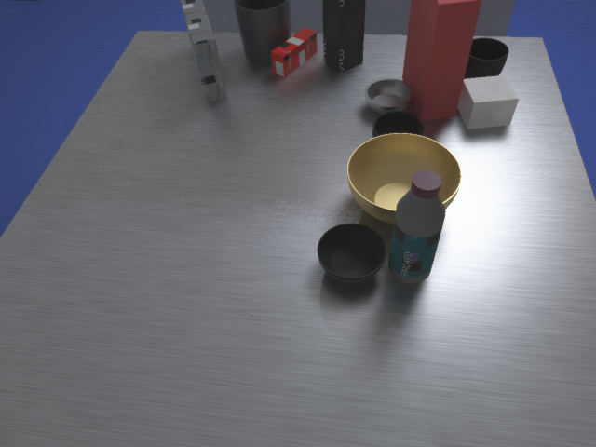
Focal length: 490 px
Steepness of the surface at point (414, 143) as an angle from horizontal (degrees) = 81
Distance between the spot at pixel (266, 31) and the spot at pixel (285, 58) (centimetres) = 6.0
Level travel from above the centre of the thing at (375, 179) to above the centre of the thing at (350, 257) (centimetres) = 13.0
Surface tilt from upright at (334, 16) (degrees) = 0
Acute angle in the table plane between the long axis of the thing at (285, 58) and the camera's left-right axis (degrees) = 53
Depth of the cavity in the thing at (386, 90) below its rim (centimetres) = 2.2
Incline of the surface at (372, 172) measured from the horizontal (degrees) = 43
